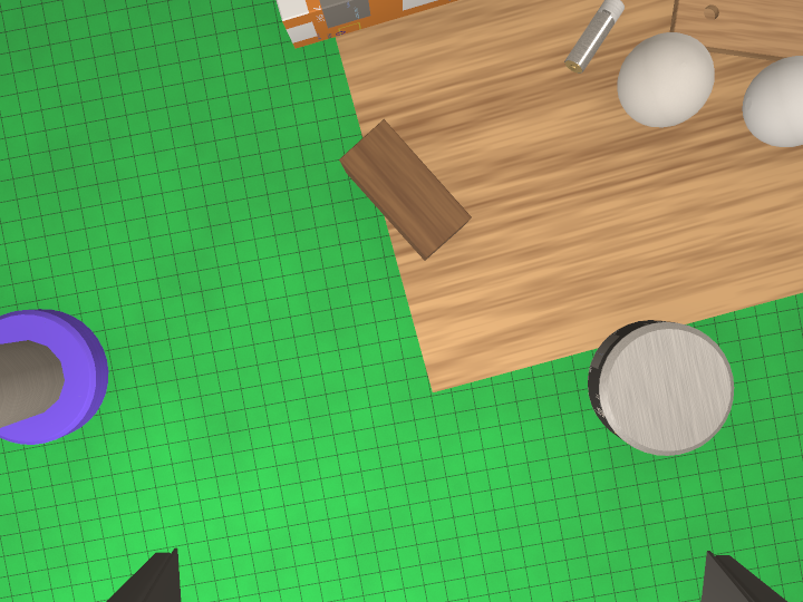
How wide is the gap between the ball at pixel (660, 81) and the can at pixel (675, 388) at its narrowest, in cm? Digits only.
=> 12
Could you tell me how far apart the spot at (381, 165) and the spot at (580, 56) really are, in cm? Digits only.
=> 15
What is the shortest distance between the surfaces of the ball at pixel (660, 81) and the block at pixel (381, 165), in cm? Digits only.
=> 12
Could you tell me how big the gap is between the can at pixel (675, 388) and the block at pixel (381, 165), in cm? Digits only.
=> 12
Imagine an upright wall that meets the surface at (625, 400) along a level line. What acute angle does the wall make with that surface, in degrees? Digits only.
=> 90
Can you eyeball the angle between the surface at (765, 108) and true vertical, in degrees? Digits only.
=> 26
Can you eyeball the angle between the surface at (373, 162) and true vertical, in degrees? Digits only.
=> 90
